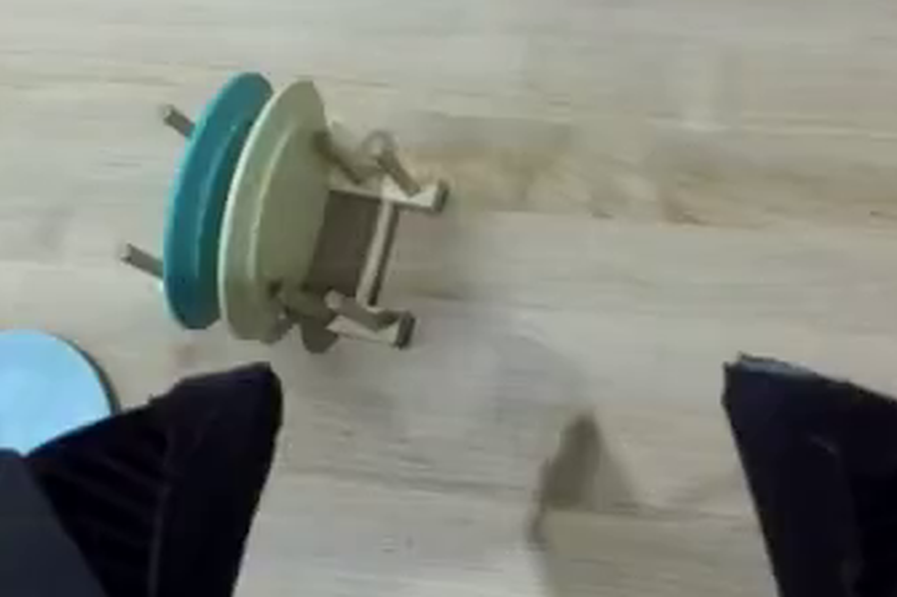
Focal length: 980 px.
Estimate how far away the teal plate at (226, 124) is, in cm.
40.1
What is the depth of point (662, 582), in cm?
43.2
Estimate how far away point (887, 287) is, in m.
0.438
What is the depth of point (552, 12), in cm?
49.2
